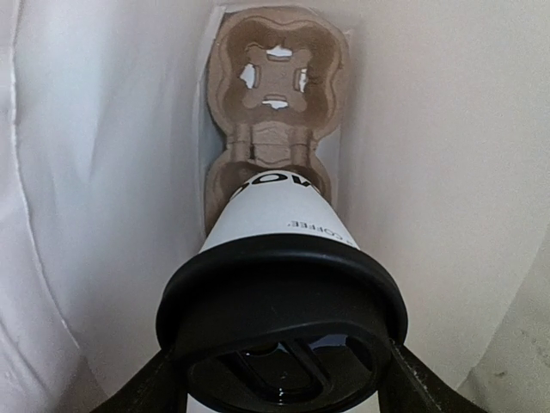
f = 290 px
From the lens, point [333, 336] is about 0.074 m away.
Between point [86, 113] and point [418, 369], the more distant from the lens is point [86, 113].
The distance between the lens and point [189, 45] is 0.211 m.
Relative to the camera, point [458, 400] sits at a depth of 0.052 m.
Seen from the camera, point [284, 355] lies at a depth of 0.078 m.
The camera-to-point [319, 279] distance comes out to 0.076 m.
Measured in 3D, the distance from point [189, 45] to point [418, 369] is 0.257 m.
